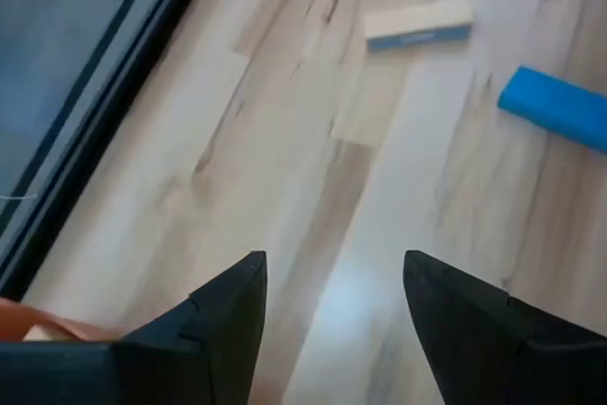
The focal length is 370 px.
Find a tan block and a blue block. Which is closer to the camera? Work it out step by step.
Tan block: at (418, 26), depth ~ 26.4 cm
Blue block: at (573, 108), depth ~ 21.2 cm
Comparison: 21.2 < 26.4
Closer: blue block
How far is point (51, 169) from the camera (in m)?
0.303
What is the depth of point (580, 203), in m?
0.208
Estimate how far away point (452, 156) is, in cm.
23.7
